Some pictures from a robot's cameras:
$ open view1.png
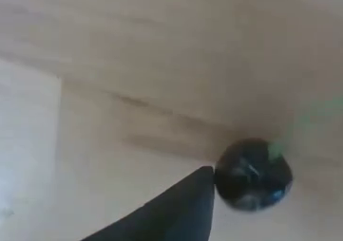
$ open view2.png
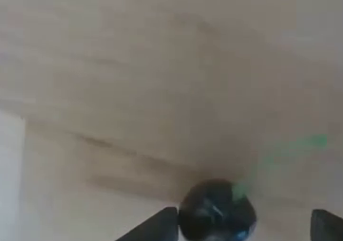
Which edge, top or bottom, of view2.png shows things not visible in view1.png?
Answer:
top
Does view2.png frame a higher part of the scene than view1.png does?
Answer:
yes
